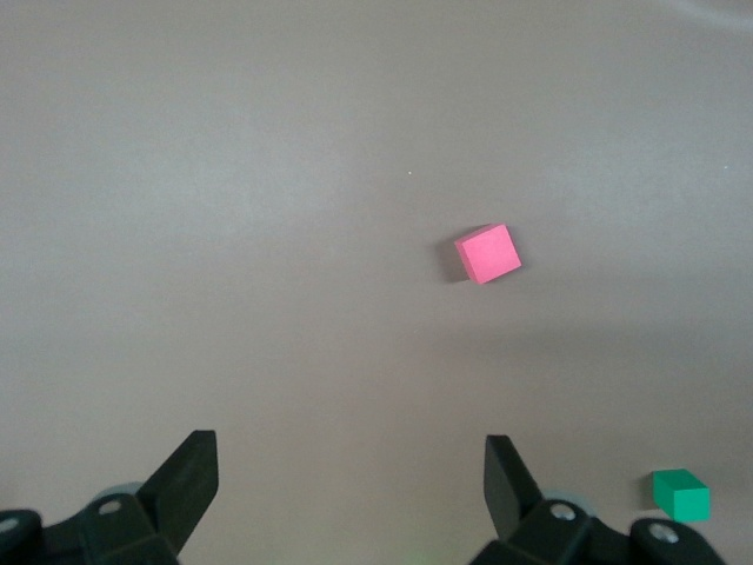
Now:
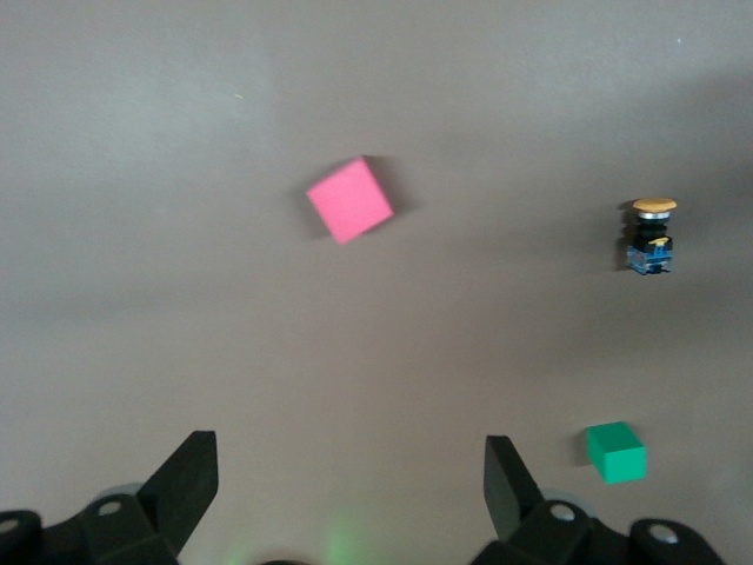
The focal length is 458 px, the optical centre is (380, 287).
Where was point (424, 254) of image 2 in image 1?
[529, 304]
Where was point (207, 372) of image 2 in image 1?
[339, 386]
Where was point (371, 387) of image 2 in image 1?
[472, 414]
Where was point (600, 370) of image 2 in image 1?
[665, 417]
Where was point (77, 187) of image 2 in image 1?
[274, 225]
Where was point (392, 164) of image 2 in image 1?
[514, 232]
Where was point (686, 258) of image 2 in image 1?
[735, 327]
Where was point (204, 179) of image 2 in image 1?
[371, 229]
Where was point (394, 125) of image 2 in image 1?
[519, 205]
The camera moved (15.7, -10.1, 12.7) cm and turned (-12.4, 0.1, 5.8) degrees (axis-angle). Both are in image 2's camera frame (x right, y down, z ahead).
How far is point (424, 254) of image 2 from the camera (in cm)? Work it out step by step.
Match in image 1: (529, 304)
Lens distortion: small
Without the rotation = (529, 304) rotated by (12.4, -0.1, -5.8) degrees = (527, 189)
Shift in x = 527 - 424 = 103 px
Pixels from centre = 527 - 380 = 147 px
Depth = (focal length * move right - pixels from centre * move ahead) / shift = (458 * 15.7 - 147 * 12.7) / 103 = (7190.6 - 1866.9) / 103 = 5323.7 / 103 = 51.7 cm
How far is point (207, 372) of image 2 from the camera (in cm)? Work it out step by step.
Match in image 1: (339, 386)
Lens distortion: small
Without the rotation = (339, 386) rotated by (12.4, -0.1, -5.8) degrees = (344, 289)
Shift in x = 344 - 207 = 137 px
Pixels from centre = 344 - 380 = -36 px
Depth = (focal length * move right - pixels from centre * move ahead) / shift = (458 * 15.7 - (-36) * 12.7) / 137 = (7190.6 - (-457.2)) / 137 = 7647.8 / 137 = 55.8 cm
